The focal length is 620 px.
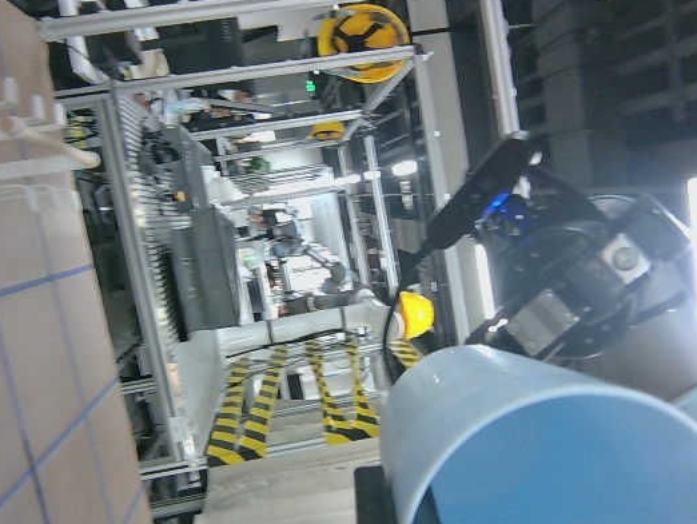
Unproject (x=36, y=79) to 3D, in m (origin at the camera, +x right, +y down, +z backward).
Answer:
(-0.565, -0.330, -1.126)

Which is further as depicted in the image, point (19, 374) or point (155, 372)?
point (155, 372)

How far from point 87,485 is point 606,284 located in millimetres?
1004

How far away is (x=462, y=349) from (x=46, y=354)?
2.995 feet

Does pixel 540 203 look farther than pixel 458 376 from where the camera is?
Yes

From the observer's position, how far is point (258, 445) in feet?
6.569

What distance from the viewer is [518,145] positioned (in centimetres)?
37.2

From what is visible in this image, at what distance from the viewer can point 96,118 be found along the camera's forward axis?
178.1 cm

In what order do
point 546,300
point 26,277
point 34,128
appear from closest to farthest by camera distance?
1. point 546,300
2. point 34,128
3. point 26,277

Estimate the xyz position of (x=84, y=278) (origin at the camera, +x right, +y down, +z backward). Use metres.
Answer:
(-0.515, 0.033, -1.204)

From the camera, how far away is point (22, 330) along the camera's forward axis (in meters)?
0.881

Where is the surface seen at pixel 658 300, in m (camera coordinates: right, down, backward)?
(0.210, 0.026, -0.421)

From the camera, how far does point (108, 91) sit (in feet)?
5.840

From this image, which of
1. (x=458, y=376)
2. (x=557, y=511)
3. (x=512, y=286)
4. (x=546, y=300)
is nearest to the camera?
(x=458, y=376)

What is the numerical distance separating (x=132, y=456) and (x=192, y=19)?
3.026 ft

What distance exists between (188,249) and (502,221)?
1.762 metres

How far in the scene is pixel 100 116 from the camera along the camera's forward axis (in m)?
1.773

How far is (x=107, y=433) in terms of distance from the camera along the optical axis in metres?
1.177

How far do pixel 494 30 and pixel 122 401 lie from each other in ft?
3.621

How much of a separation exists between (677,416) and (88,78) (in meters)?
1.963

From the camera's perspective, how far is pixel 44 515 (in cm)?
84.8

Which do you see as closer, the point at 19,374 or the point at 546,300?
the point at 546,300

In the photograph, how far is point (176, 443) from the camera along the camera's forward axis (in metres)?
1.910
